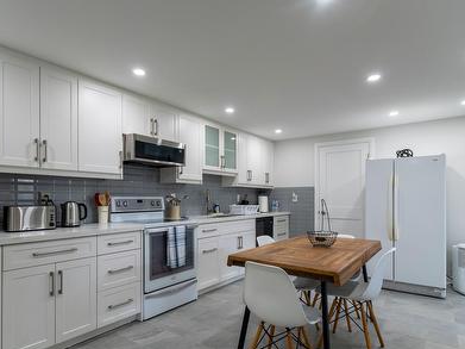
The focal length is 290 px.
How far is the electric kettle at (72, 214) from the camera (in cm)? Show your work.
Opposite edges: (61, 214), (87, 214)
Real size ~ 24.2 cm
Size in pixels = 87 - 61 = 26 px
Distance = focal length * real size / size in pixels = 290 * 24.2 / 26 = 269.9 cm
